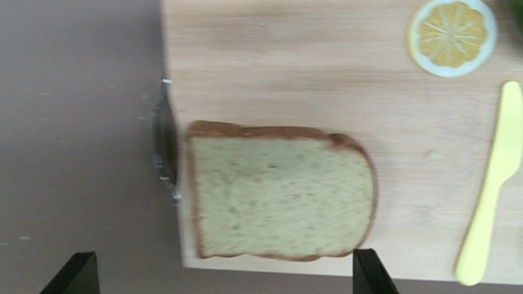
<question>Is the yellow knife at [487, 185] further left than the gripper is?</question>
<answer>No.</answer>
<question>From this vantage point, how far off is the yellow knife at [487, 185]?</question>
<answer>332 millimeters.</answer>
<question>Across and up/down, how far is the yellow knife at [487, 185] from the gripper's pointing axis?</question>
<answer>Right by 192 millimeters, down by 26 millimeters.</answer>
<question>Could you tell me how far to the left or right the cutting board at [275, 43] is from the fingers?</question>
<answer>Right by 27 millimeters.</answer>
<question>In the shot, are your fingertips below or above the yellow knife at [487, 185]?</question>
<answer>Below.</answer>
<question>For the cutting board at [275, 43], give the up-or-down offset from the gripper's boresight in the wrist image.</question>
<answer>Up by 82 millimeters.</answer>
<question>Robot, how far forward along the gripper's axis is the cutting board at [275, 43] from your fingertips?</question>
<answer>165 millimeters.</answer>
